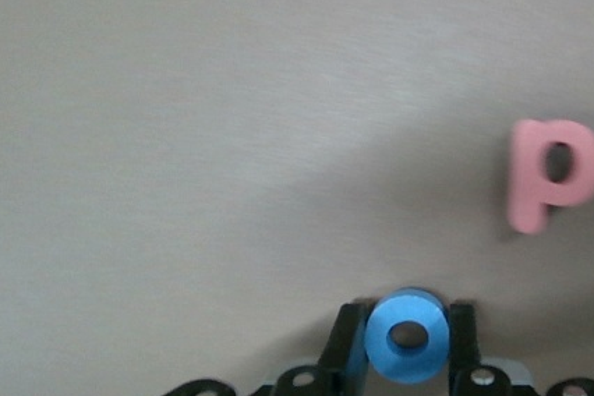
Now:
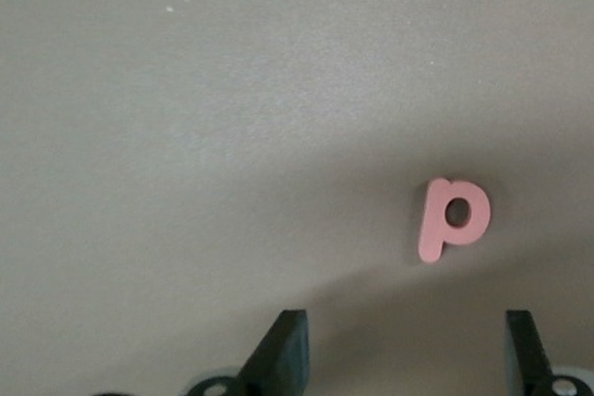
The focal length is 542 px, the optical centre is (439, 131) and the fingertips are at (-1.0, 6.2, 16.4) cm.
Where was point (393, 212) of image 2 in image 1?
[477, 176]
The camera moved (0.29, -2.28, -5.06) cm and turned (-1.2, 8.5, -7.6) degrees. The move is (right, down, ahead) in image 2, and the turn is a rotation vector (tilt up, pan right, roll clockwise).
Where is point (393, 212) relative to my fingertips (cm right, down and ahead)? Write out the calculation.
Match in image 1: (477, 176)
Lens distortion: small
Without the rotation = (477, 176) rotated by (1.2, -8.5, 7.6) degrees = (391, 164)
Disparity in y = 164 − 212 = -48 px
Pixels from centre = 164 − 131 = 33 px
Depth = (focal length × move down − pixels from centre × move ahead) / disparity = (542 × (-2.28) − 33 × (-5.06)) / (-48) = (-1235.76 − (-166.98)) / (-48) = -1068.78 / (-48) = 22.3 cm
Right of the camera = (x − centre x) × depth / focal length = (393 − 439) × 22.3 / 542 = -1.9 cm
Down from the camera = (y − centre y) × depth / focal length = (212 − 131) × 22.3 / 542 = 3.3 cm
From the fingertips = (right, down, depth) − fingertips = (-1.9, 3.3, 22.3) − (-1.0, 6.2, 16.4) = (-0.9, -2.9, 5.9) cm
Between the fingers? no
